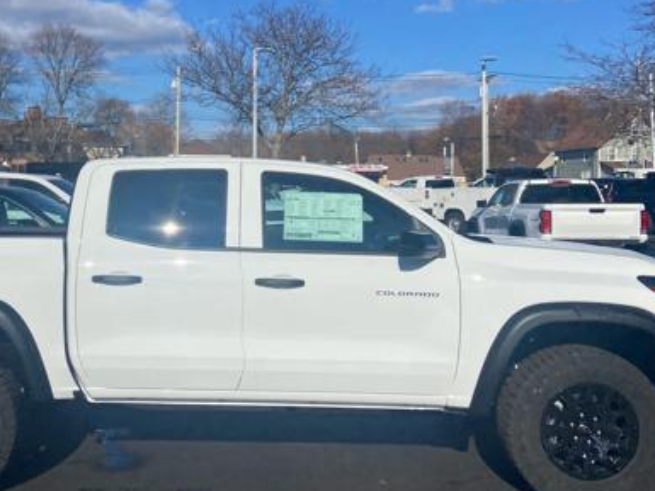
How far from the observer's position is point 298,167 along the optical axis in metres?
5.12

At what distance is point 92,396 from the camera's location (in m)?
4.88

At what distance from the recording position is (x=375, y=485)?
527cm

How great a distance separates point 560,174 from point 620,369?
189 feet

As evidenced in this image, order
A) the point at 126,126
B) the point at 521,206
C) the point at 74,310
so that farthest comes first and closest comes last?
the point at 126,126, the point at 521,206, the point at 74,310

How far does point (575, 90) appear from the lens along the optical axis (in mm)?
19980

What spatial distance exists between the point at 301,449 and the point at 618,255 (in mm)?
2402

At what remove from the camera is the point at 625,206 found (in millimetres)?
16528

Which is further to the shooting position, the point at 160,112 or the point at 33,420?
the point at 160,112

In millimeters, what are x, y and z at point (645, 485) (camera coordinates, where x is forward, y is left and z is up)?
(5110, -1806, -1367)

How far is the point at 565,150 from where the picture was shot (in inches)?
2826

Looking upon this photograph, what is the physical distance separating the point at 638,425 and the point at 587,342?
21.1 inches

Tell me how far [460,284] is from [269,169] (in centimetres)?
131

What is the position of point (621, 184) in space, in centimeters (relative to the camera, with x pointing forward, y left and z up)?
(2773, -925, 197)

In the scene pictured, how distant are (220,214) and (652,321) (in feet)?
8.33

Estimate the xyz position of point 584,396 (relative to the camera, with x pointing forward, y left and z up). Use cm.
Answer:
(504, -145, -86)

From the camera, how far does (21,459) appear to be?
17.9 ft

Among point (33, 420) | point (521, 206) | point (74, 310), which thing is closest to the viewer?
point (74, 310)

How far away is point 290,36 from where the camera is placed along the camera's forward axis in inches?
1050

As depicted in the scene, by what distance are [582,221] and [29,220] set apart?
10182 mm

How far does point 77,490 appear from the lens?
5.00 m

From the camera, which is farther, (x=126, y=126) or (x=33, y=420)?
(x=126, y=126)

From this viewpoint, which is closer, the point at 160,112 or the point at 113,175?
the point at 113,175
